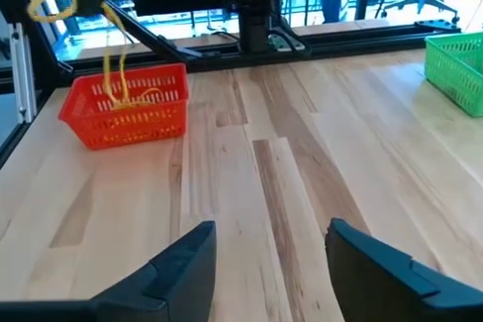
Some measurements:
Is the tool tip left of the green basket at x=470, y=89? True or false? true
How far should you strafe to line up with the red basket at x=107, y=128 in inches? About 7 inches left, I think.
Along the approach axis only, how far from the fingertips to the green basket at x=470, y=89 in inches? It's 13 inches.
How much does the wrist need to advance for the fingertips to be even with the red basket at x=107, y=128 in inches? Around 11 inches forward.
